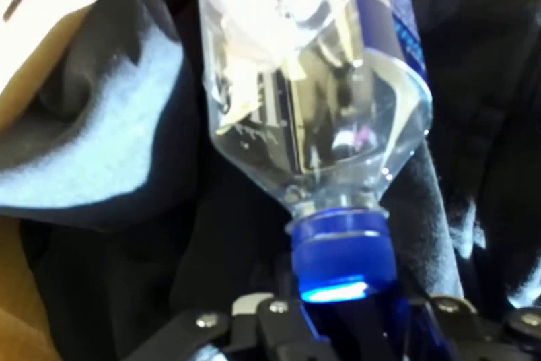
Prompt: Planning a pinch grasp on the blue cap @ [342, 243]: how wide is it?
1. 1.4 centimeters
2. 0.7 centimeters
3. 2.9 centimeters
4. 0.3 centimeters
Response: 3. 2.9 centimeters

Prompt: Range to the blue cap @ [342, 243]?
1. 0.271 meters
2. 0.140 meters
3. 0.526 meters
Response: 2. 0.140 meters

